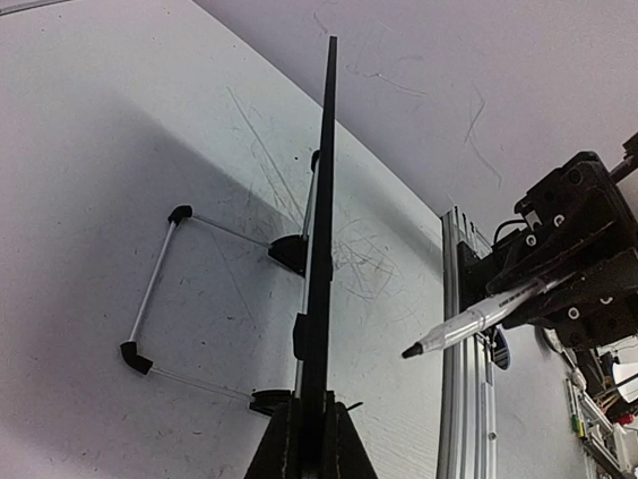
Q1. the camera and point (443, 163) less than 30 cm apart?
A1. No.

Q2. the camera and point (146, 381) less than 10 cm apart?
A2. No.

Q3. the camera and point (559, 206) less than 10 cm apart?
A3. No.

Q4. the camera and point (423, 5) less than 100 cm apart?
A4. Yes.

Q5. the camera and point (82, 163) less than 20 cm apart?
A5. No.

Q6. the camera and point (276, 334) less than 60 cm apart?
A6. Yes.

